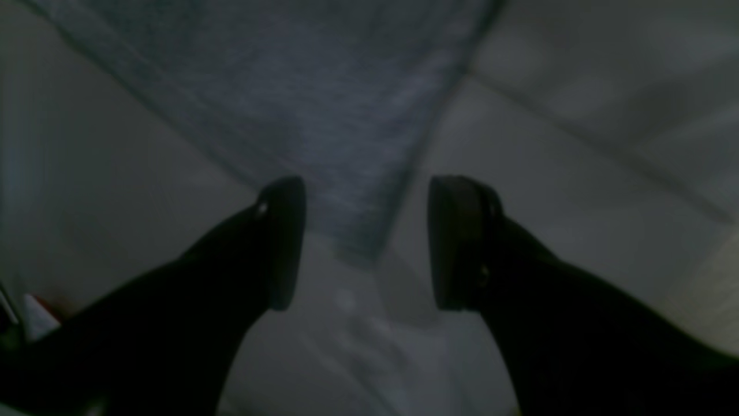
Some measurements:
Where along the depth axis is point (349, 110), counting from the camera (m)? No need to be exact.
about 0.18 metres
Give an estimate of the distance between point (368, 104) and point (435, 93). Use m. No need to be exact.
about 0.04 metres
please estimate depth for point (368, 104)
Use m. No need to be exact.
about 0.18 metres
